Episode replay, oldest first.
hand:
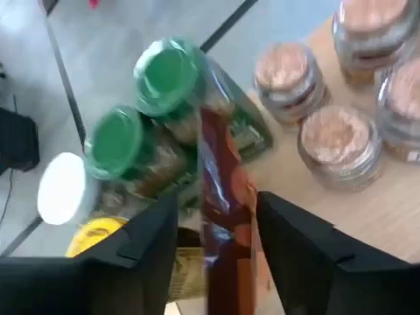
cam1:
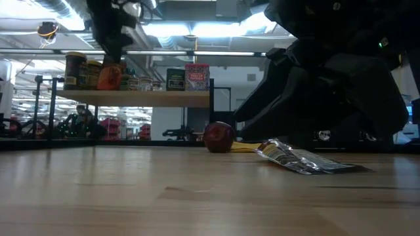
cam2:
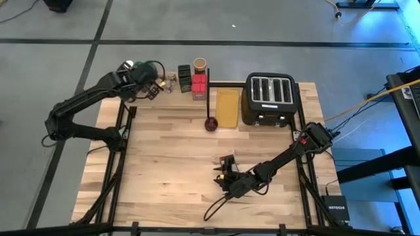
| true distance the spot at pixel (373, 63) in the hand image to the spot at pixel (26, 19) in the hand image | 393.3 centimetres. |
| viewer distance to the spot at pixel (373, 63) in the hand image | 16.8 centimetres. |
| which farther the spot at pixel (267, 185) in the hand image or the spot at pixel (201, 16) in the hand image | The spot at pixel (201, 16) in the hand image. |
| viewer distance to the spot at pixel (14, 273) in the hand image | 3.3 centimetres. |
